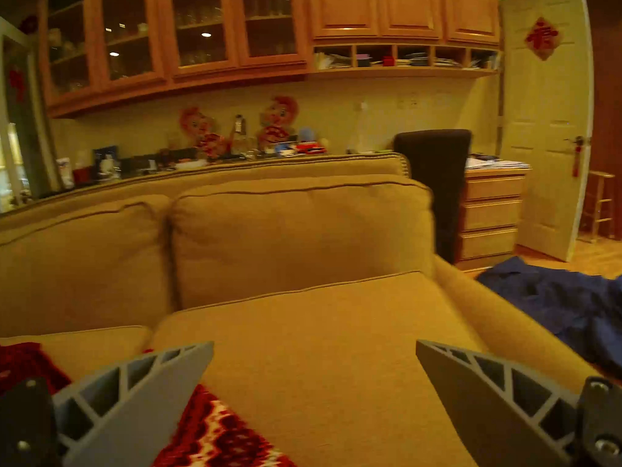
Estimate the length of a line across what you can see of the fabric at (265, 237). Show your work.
Physical span ~ 63.7 cm
Edge pixels: (173, 249), (431, 216)
Span in pixels = sqrt((431 - 173)**2 + (249 - 216)**2) = 260 px
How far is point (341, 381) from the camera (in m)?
0.39
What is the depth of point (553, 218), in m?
2.01
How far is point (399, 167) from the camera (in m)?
0.90
